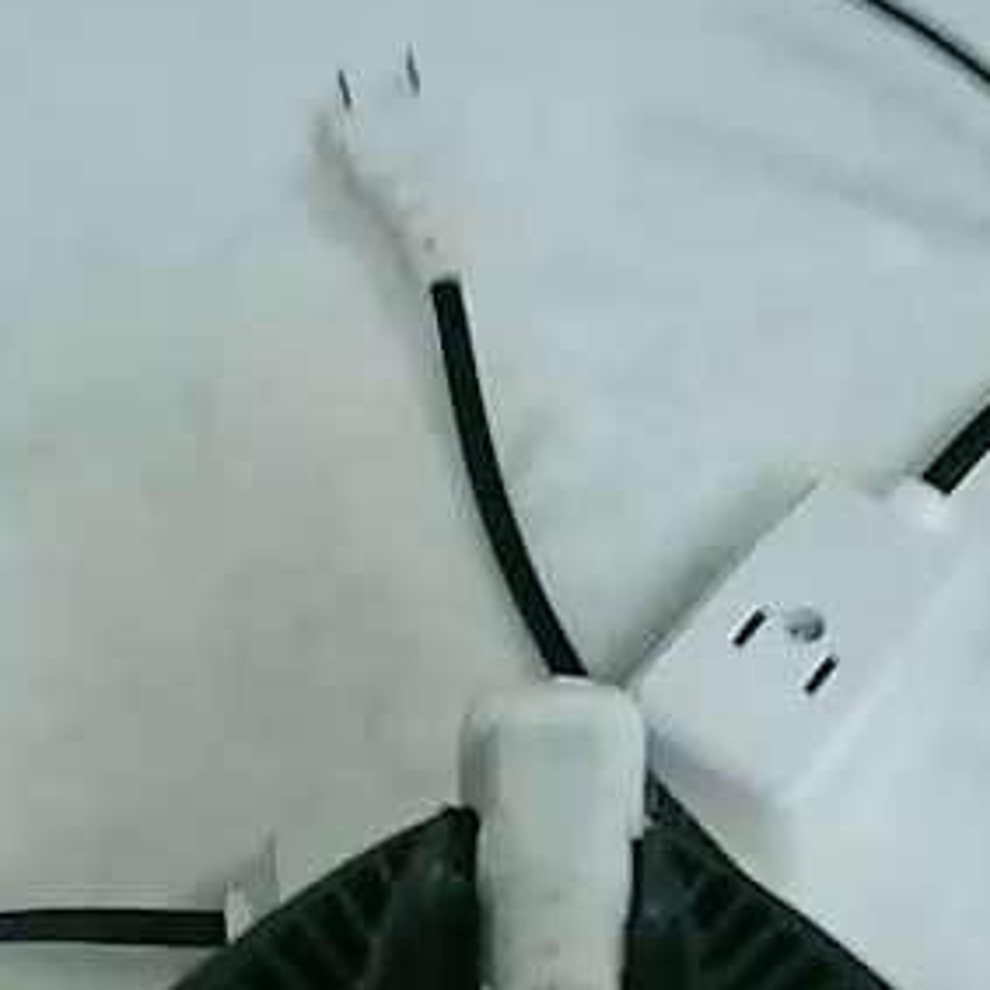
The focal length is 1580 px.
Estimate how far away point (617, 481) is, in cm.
26.7
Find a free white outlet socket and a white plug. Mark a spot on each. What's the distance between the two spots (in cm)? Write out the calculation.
Free white outlet socket: at (816, 648), depth ≈ 23.0 cm
White plug: at (547, 802), depth ≈ 13.0 cm
Offset in the image plane ≈ 4.0 cm
Depth offset = 23.0 − 13.0 = 10.0 cm
Total distance = √(offset in the image plane² + depth offset²) = √(4.0² + 10.0²) = 10.8 cm
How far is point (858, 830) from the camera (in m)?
0.236
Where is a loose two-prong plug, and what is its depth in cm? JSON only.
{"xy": [386, 141], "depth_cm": 30.5}
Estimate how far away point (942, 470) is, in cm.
25.6
